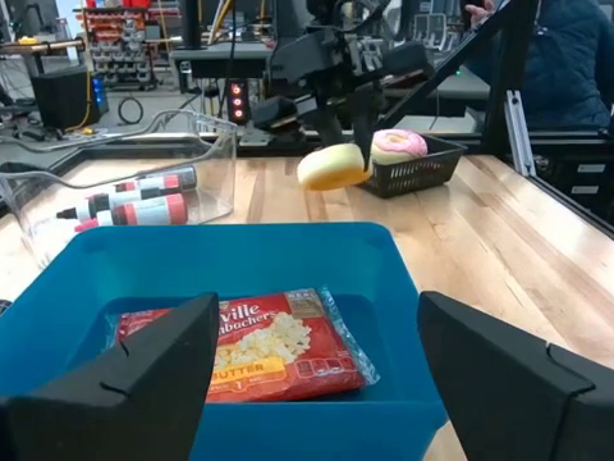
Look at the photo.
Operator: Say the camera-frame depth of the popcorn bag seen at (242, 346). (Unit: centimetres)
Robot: About 28.3 centimetres.
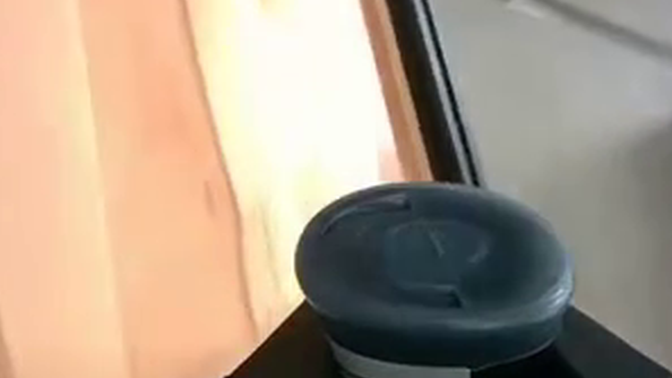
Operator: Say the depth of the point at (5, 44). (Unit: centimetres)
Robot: About 27.3 centimetres.
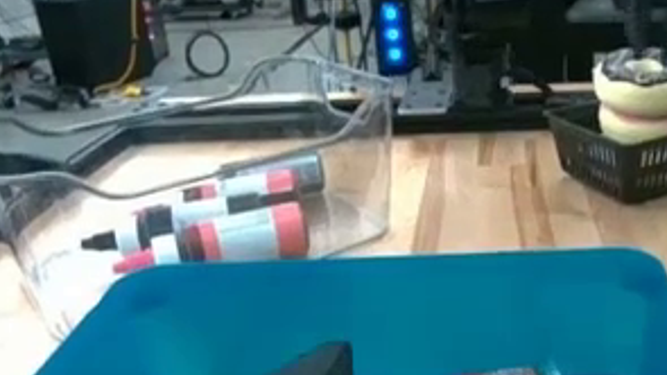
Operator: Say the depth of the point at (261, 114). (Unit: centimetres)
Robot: About 81.0 centimetres.
